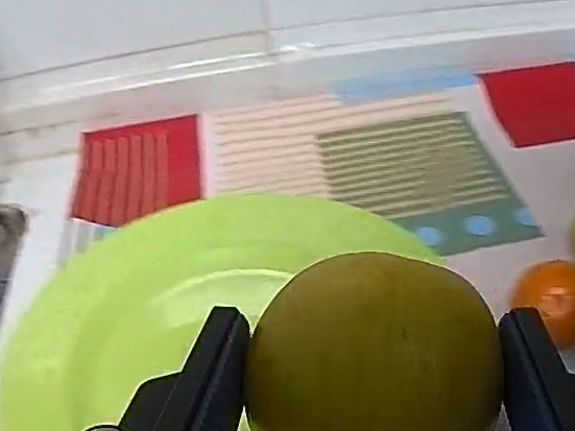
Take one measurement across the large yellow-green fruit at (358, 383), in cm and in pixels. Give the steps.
True size ≈ 4.4 cm
Edges: (245, 383), (501, 383)
Apparent size = 501 − 245 = 256 px
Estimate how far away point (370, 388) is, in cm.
9.5
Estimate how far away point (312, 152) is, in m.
0.427
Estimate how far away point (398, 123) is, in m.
0.446
